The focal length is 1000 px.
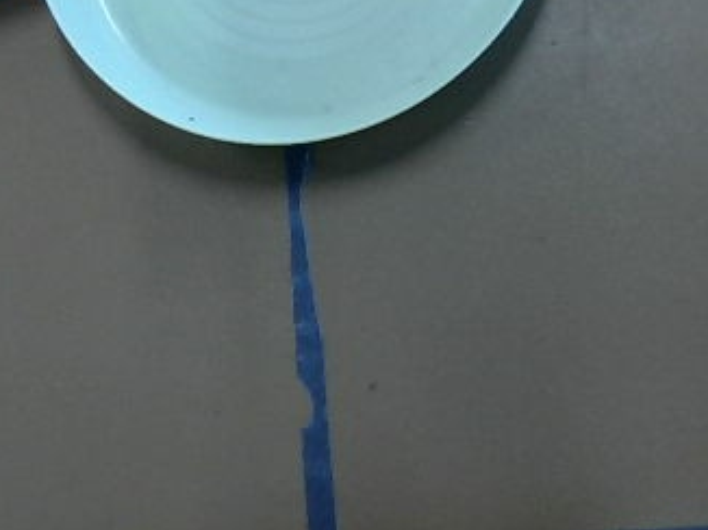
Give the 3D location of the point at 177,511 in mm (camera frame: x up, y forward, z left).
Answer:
(-84, 342, 60)

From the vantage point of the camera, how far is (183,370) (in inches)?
13.74

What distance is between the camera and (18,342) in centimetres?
36.3

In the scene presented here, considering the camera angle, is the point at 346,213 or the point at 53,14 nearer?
the point at 346,213

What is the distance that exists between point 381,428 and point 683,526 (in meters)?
0.10

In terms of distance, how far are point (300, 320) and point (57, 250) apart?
0.306 feet

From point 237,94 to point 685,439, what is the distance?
189 mm

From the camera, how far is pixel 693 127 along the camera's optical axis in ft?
1.07

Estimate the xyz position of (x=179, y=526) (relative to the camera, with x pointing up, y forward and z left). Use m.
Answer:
(-0.089, 0.341, 0.060)

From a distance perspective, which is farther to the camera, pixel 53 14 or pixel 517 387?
pixel 53 14

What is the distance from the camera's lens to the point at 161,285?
0.35 metres

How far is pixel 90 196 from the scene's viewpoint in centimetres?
36.6

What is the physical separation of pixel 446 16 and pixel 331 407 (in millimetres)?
138

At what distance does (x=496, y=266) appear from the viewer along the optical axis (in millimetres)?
333

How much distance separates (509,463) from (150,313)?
0.441 ft

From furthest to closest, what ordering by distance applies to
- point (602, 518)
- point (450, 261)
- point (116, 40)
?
point (116, 40)
point (450, 261)
point (602, 518)

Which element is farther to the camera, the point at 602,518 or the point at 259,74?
the point at 259,74

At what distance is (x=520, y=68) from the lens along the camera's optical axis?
13.46 inches

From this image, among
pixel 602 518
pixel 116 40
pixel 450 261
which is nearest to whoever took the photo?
pixel 602 518

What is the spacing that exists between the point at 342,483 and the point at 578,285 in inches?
4.02

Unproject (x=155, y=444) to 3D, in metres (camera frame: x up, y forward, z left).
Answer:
(-0.062, 0.347, 0.068)

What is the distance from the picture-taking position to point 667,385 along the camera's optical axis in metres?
0.32

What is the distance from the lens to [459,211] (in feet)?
1.11
